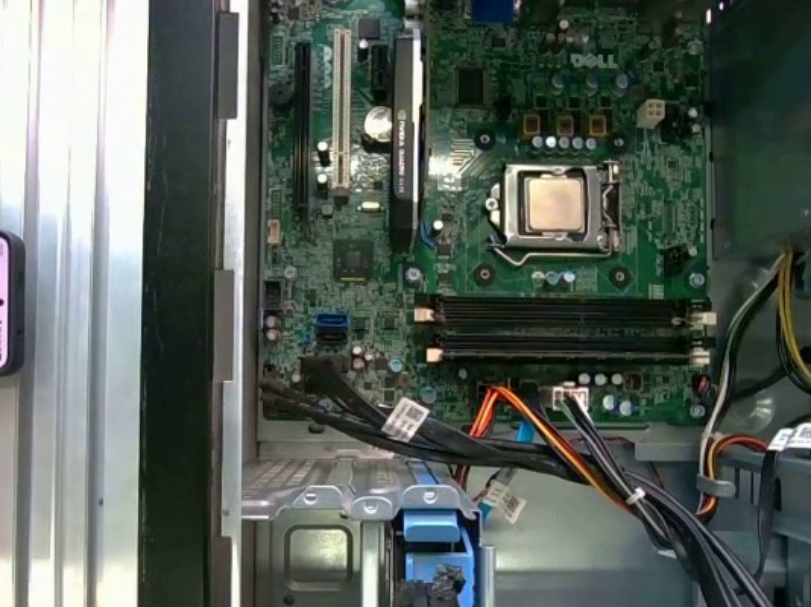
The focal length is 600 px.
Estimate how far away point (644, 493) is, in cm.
27.4
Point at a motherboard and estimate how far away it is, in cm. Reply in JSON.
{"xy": [486, 166], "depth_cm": 33.0}
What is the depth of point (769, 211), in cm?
29.4
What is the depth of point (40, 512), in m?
0.333
